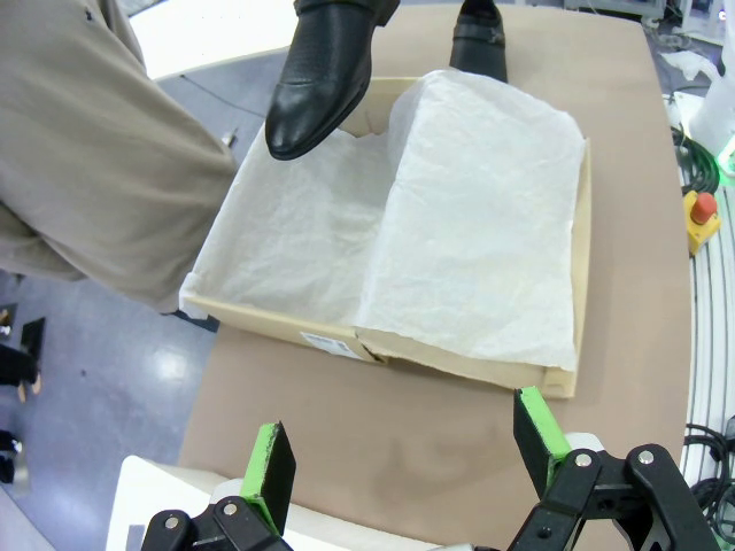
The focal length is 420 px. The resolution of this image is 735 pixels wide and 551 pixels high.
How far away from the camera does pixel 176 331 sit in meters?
1.778

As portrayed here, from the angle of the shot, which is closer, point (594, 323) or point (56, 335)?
point (594, 323)

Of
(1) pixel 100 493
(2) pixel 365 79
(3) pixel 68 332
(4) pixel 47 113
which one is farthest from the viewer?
(3) pixel 68 332

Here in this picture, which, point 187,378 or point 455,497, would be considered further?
point 187,378

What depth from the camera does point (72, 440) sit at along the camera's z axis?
1746 mm

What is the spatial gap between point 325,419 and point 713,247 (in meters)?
0.659

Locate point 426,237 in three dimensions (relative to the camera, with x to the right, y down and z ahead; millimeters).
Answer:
(58, -44, 406)

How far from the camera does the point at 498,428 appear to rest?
0.411m

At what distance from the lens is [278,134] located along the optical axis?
12.48 inches

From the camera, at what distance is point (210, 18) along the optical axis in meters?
1.008

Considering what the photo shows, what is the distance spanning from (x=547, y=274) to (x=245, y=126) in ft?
6.369

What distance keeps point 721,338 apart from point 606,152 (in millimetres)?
341

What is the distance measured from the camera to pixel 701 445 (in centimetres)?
42.5

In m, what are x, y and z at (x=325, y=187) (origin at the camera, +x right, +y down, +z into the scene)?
(-0.062, -0.138, 0.598)

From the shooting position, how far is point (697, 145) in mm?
564

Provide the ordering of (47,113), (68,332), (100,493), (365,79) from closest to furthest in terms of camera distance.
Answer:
(365,79)
(47,113)
(100,493)
(68,332)

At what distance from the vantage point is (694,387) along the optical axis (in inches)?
18.22

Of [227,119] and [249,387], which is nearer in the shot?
[249,387]

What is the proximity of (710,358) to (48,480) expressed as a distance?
2.866 m

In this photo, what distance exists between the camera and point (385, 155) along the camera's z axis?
59.2 cm

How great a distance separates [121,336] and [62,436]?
741 mm

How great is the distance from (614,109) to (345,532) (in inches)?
26.50

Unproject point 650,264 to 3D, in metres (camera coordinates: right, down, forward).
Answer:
(0.346, -0.021, 0.429)
